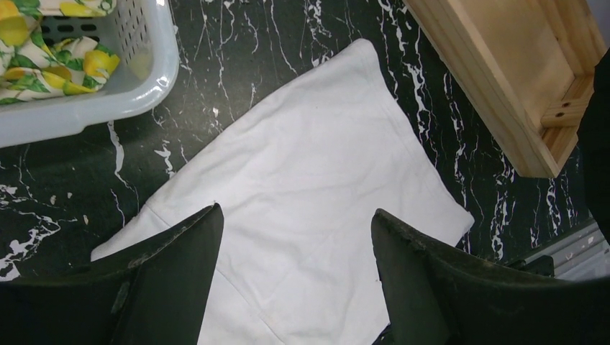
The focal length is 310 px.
true distance the surface at (562,108) to the surface at (565,175) (mm): 141
line length the surface at (178,215) to the surface at (74,108) (mm): 133
depth reading for the surface at (574,172) (mm): 574
camera depth of the surface at (565,175) (mm): 562
distance from camera to the surface at (178,215) (mm): 279
sensor-to-surface at (74,108) distance (mm): 169
